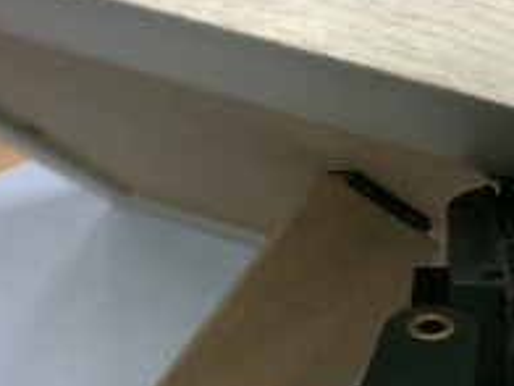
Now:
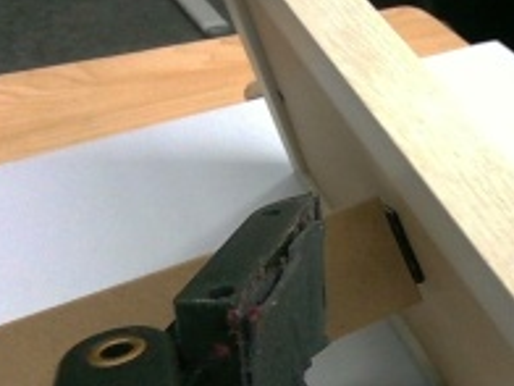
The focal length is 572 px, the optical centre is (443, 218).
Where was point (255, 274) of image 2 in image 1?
on the gripper
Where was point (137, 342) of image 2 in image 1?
on the gripper
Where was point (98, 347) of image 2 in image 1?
on the gripper
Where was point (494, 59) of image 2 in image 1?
out of view
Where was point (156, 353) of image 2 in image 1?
on the gripper
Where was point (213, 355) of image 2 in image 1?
on the gripper
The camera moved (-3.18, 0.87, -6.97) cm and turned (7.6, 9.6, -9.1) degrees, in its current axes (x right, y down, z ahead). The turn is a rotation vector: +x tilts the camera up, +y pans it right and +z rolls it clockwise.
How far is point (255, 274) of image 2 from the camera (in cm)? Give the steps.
Same point in image 1: it moves with the camera, so can't triangulate
Estimated depth ≈ 7.8 cm
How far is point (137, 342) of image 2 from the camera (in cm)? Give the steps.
Same point in image 1: it moves with the camera, so can't triangulate
Estimated depth ≈ 6.8 cm
